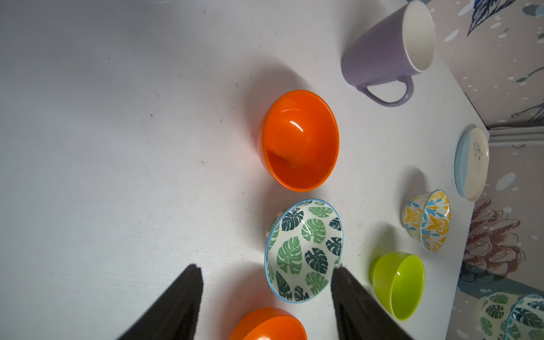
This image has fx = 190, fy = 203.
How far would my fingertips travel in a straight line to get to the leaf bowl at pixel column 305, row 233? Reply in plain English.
Around 7.9 inches to the leaf bowl at pixel column 305, row 233.

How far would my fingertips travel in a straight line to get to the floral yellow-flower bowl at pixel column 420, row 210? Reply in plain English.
Around 15.9 inches to the floral yellow-flower bowl at pixel column 420, row 210.

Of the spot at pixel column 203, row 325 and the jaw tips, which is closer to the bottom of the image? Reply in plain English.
The spot at pixel column 203, row 325 is nearer the bottom of the image than the jaw tips.

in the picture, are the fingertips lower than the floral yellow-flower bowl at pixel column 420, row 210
Yes.

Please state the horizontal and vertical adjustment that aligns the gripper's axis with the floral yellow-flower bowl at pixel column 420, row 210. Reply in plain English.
Aligning the claw with the floral yellow-flower bowl at pixel column 420, row 210 in the tool frame takes 11.6 inches right and 6.0 inches down.

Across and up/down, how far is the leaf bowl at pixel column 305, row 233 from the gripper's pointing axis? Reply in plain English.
To center the leaf bowl at pixel column 305, row 233 on the tool axis, the gripper moves 2.1 inches right and 4.9 inches down.

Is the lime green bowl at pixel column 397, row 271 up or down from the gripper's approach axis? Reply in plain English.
To aim directly at the lime green bowl at pixel column 397, row 271, the end effector must shift, in its own frame, down.

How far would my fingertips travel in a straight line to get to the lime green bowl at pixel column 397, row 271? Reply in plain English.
Around 13.3 inches to the lime green bowl at pixel column 397, row 271.

